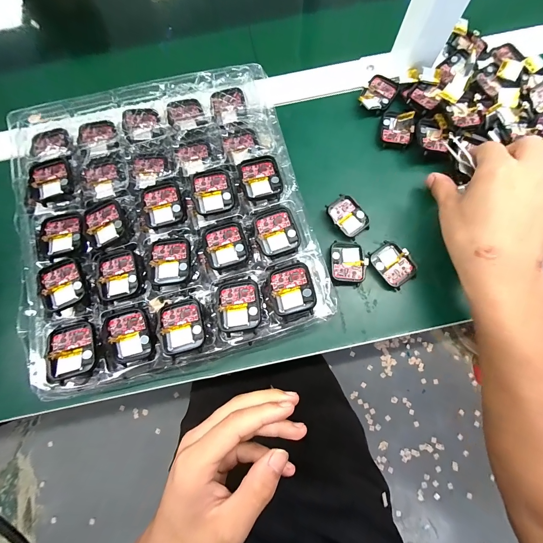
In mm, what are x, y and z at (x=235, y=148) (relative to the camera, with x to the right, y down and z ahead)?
(-37, -127, 289)

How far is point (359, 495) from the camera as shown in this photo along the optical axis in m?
0.369

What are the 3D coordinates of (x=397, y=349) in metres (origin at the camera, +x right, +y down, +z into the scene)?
(0.436, 0.271, 0.969)

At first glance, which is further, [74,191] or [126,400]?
[126,400]

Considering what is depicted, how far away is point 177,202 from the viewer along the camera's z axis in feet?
0.872

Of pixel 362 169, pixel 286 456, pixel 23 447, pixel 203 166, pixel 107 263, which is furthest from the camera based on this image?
pixel 23 447

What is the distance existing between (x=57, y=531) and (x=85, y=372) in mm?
1049

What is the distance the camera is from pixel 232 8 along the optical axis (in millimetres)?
1606

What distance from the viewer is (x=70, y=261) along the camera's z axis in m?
0.253

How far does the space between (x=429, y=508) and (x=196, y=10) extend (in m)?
2.431

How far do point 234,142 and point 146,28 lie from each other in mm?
1292

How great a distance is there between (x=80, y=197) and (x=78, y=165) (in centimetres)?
3.6

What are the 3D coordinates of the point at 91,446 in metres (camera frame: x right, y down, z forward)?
(-0.592, 0.578, 0.920)

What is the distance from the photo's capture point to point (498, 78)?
0.321 m

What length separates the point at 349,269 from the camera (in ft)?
0.963

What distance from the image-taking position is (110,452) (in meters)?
0.923

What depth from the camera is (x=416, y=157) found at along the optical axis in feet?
1.058

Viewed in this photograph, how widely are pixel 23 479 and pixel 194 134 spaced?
4.000ft

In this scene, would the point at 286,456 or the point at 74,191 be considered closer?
the point at 286,456

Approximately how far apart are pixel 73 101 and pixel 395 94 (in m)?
0.363

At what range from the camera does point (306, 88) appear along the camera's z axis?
34.3 cm

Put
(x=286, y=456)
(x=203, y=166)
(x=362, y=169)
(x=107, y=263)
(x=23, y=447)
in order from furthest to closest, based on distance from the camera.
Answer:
(x=23, y=447) → (x=362, y=169) → (x=203, y=166) → (x=107, y=263) → (x=286, y=456)

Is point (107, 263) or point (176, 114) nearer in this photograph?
point (107, 263)
